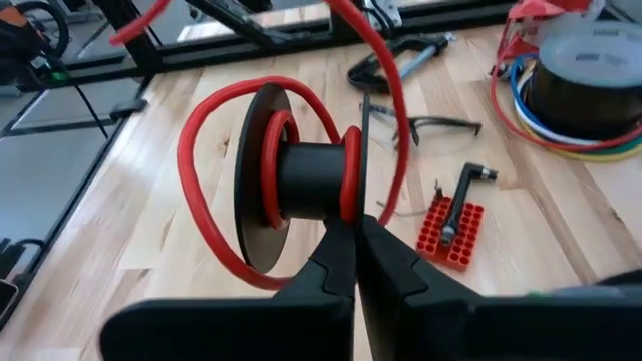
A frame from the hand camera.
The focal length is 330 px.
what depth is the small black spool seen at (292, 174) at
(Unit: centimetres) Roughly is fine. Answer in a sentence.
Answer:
Seen from the camera, the small black spool seen at (292, 174) lies at a depth of 12 cm.
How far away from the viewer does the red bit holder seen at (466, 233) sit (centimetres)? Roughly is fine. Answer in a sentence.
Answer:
In camera coordinates, the red bit holder seen at (466, 233) has a depth of 28 cm.
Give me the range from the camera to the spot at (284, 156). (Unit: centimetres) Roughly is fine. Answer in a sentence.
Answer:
The spot at (284, 156) is at a depth of 12 cm.
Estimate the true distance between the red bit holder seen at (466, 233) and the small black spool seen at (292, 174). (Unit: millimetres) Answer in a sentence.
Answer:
The distance from the red bit holder seen at (466, 233) to the small black spool seen at (292, 174) is 221 mm.
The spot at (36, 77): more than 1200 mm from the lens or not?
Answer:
No.
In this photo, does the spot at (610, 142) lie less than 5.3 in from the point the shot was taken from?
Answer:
No.
